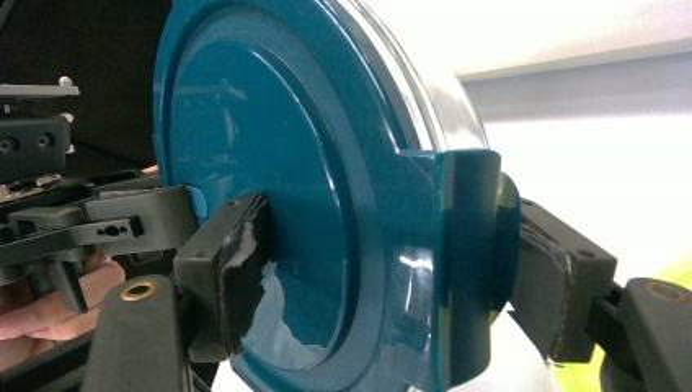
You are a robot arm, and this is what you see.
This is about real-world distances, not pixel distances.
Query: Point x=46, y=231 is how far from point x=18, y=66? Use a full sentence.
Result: Taking depth into account, point x=18, y=66 and point x=46, y=231 are 104.6 cm apart.
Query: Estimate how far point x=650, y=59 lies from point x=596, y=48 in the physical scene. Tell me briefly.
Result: The straight-line distance between point x=596, y=48 and point x=650, y=59 is 3.1 cm.
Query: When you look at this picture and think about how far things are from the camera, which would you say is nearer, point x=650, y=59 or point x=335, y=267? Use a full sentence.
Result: Of point x=650, y=59 and point x=335, y=267, the camera is closer to point x=335, y=267.
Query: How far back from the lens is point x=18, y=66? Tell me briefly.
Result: The depth at point x=18, y=66 is 86.4 cm.
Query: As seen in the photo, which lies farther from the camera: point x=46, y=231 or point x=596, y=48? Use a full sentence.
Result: Measured from the camera, the farther of point x=46, y=231 and point x=596, y=48 is point x=596, y=48.
